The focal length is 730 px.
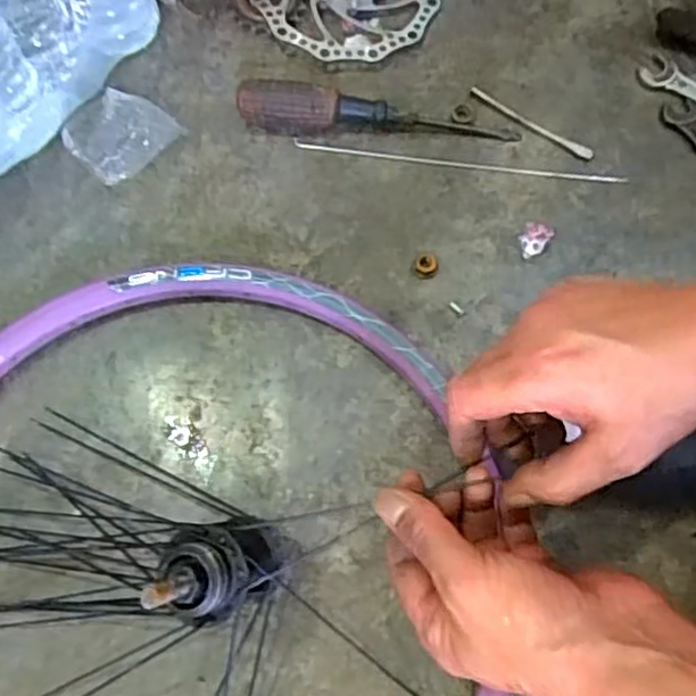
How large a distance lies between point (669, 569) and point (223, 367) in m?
0.327

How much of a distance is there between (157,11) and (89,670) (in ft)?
1.592

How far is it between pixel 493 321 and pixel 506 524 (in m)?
0.178

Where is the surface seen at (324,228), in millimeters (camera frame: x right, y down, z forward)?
(-17, -90, 545)

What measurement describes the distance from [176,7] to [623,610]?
0.532m

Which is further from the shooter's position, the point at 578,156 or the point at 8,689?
the point at 578,156

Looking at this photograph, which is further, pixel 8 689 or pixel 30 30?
pixel 30 30

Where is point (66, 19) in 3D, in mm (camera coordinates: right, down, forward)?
(-207, -242, 536)

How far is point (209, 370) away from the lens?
519 millimetres

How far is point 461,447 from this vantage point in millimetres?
360

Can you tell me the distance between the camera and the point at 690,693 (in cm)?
26.5

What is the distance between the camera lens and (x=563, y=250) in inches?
20.99

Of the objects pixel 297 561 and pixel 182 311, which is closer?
pixel 297 561

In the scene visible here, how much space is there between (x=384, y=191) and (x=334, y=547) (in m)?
0.264

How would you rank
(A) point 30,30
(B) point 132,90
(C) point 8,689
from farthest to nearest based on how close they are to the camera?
(B) point 132,90, (A) point 30,30, (C) point 8,689

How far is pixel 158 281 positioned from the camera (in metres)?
0.509

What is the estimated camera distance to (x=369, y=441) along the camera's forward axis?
50.1 cm

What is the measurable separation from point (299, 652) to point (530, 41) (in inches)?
19.36

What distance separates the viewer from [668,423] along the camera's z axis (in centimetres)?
30.8

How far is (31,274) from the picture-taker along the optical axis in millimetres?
534

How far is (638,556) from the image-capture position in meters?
0.474

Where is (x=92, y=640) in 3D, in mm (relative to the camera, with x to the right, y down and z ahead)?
(-164, 188, 466)

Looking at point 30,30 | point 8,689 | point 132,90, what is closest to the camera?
point 8,689
